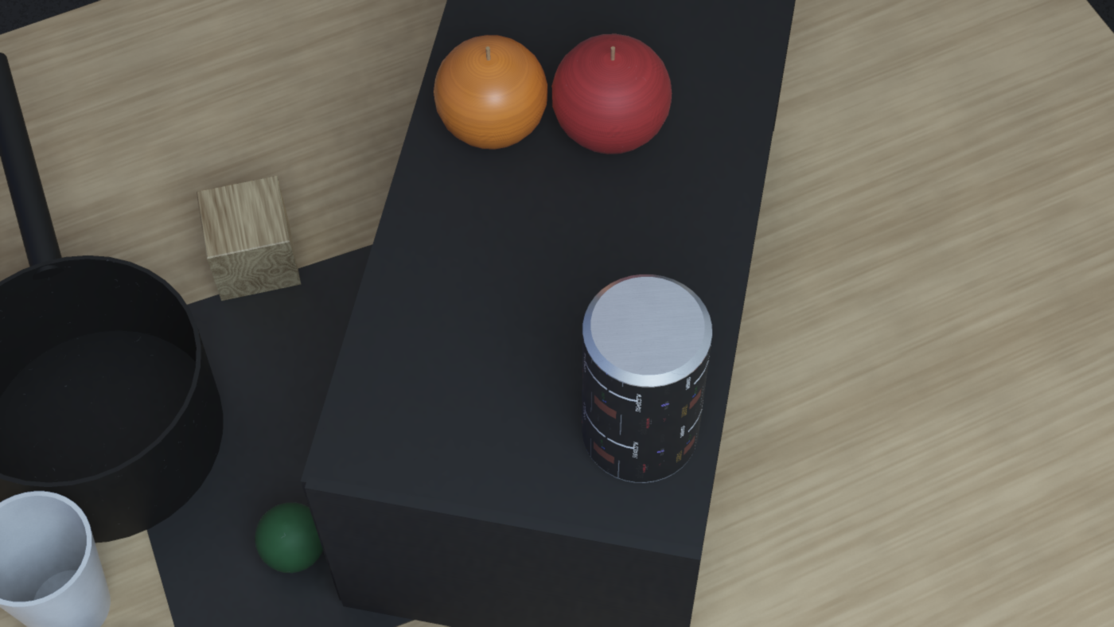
How wide is the cube where the fingers would close on it? Give it in inches.
Answer: 2.3
Can I get the width of the can? Give it in inches.
Answer: 2.5
Please determine how far apart the cube located at [247, 238] and the can located at [644, 376] are. Give it in inches.
Answer: 17.1
For this image, determine the depth of the can. Give it in inches.
Answer: 33.5
